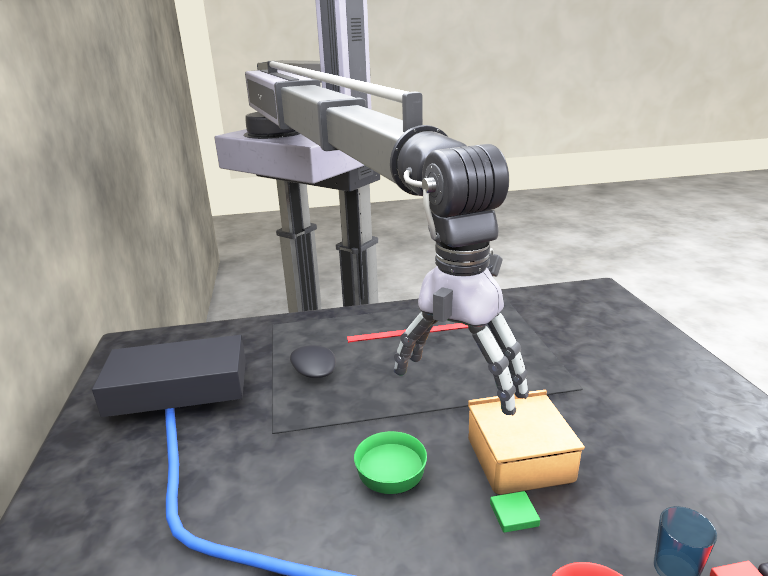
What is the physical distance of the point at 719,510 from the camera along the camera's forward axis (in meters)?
0.759

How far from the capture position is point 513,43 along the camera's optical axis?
5.470 meters

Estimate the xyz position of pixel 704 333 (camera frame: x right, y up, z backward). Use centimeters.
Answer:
(149.6, -21.2, -258.6)

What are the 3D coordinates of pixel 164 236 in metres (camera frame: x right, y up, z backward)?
(-0.854, 0.200, -2.155)

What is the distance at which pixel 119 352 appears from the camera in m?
1.032

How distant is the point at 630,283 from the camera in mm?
3090

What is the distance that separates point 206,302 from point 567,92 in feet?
14.922

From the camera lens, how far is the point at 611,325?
122.0cm

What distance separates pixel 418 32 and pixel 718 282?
11.810 feet

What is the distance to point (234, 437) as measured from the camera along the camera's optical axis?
92.8 cm

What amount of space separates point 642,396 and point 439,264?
0.598 metres

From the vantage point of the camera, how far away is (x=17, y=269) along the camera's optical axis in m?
1.007

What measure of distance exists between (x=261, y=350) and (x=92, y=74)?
3.175 feet

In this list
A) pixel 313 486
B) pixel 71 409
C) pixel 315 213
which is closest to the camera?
pixel 313 486

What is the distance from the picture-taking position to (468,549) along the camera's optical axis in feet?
2.351

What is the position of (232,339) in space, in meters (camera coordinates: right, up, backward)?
(-0.290, -0.099, -1.062)

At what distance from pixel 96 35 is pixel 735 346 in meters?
2.741

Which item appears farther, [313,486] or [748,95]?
[748,95]

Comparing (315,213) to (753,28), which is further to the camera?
(753,28)

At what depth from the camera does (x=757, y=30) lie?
5.854 m

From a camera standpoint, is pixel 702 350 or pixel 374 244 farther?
pixel 374 244

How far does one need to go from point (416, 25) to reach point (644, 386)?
500.0 cm

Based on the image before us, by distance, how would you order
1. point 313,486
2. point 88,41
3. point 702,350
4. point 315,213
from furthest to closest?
1. point 315,213
2. point 88,41
3. point 702,350
4. point 313,486
